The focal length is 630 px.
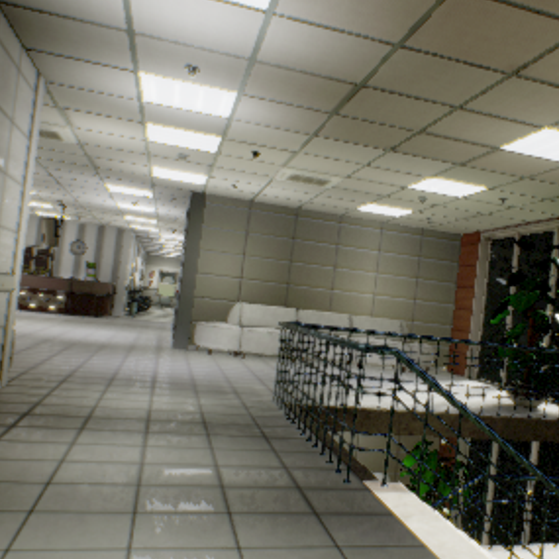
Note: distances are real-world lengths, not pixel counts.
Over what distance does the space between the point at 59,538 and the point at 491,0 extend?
3920 mm

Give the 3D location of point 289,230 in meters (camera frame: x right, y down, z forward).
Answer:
(0.30, -1.05, 13.84)

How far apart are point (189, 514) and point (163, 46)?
13.1ft

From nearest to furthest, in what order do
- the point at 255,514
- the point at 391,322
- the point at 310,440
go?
the point at 255,514 → the point at 310,440 → the point at 391,322

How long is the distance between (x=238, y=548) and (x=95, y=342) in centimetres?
1064

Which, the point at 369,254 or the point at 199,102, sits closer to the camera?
the point at 199,102

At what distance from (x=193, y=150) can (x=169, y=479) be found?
634cm

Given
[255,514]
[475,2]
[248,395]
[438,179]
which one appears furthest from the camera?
[438,179]

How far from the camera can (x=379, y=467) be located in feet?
46.2

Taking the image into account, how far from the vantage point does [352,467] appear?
4785 mm

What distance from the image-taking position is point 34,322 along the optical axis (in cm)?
1688

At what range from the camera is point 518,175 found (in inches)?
323

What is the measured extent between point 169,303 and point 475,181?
1397 inches

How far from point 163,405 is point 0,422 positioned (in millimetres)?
1750

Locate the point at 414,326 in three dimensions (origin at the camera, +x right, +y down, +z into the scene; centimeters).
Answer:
(320, 111, 1427)

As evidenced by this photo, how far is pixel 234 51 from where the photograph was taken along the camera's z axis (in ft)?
18.2

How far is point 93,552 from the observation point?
9.69 ft

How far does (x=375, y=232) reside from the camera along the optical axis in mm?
14161

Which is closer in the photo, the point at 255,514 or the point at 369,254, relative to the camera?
the point at 255,514

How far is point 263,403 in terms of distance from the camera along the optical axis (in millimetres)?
7510

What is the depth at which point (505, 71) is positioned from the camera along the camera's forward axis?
4956mm

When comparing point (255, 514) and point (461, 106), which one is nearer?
point (255, 514)

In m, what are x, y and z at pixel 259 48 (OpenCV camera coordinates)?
(-0.12, -1.93, 5.39)
